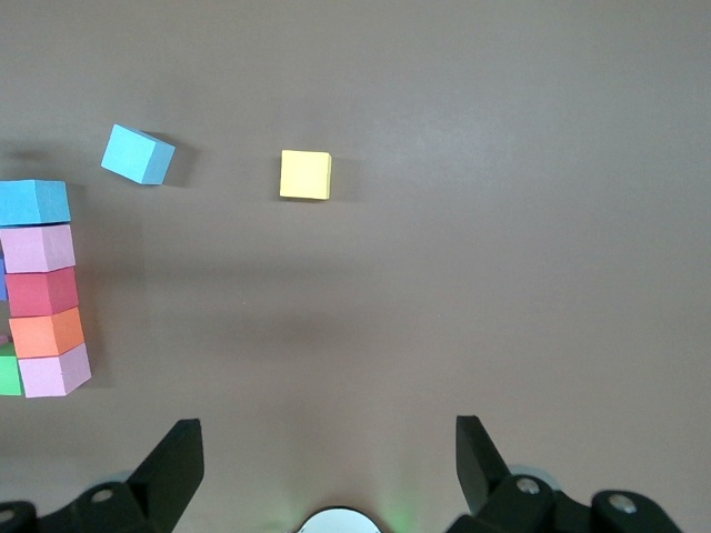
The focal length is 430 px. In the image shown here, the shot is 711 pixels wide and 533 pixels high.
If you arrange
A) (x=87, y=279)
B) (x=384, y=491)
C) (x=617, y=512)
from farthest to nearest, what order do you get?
1. (x=384, y=491)
2. (x=87, y=279)
3. (x=617, y=512)

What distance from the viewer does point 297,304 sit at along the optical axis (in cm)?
65.9

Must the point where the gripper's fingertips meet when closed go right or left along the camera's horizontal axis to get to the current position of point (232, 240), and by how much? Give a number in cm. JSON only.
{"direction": "left", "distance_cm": 17.7}

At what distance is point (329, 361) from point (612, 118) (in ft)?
1.787

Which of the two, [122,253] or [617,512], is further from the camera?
[122,253]

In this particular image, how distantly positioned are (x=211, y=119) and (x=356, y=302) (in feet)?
1.115

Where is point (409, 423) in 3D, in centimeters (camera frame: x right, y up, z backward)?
(8.2, -24.9, -68.9)

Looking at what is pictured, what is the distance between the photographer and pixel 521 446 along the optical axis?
691 millimetres

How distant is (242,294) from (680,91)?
2.267 feet

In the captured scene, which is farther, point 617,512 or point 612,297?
point 612,297

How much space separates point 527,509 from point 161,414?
0.723m

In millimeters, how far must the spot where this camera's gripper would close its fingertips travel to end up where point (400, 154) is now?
510

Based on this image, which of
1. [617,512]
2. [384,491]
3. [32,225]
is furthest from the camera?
[384,491]

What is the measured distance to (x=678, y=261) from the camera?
63.3cm

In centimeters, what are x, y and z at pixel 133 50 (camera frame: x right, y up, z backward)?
(-31.6, 30.7, -60.0)

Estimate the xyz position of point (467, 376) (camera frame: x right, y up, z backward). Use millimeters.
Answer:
(171, -170, -673)

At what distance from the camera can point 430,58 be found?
1.948 feet

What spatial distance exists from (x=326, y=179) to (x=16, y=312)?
0.480 meters

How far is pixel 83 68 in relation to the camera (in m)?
0.606

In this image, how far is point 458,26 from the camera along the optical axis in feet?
1.923

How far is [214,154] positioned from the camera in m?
0.623

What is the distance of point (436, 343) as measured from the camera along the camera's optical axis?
26.16 inches

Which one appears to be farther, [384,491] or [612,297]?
[384,491]

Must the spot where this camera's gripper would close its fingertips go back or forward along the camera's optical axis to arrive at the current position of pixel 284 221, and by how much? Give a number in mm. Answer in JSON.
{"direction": "forward", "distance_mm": 473}

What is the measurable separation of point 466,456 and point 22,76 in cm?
77.4

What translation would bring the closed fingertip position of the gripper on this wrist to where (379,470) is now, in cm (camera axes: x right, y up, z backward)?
(4.6, -27.3, -54.0)

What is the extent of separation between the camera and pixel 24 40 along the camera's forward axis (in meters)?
0.602
